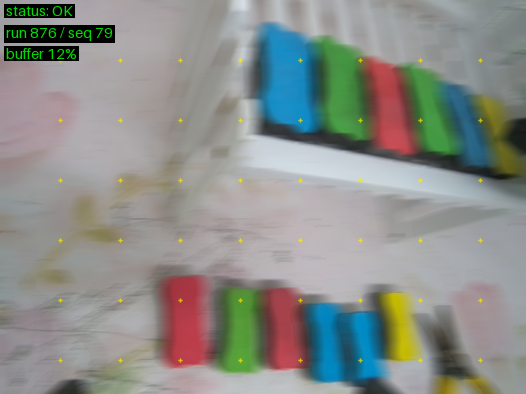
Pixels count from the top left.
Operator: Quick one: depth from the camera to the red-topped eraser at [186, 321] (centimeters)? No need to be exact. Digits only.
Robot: 25
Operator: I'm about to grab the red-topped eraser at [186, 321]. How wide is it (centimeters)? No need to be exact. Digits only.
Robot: 3
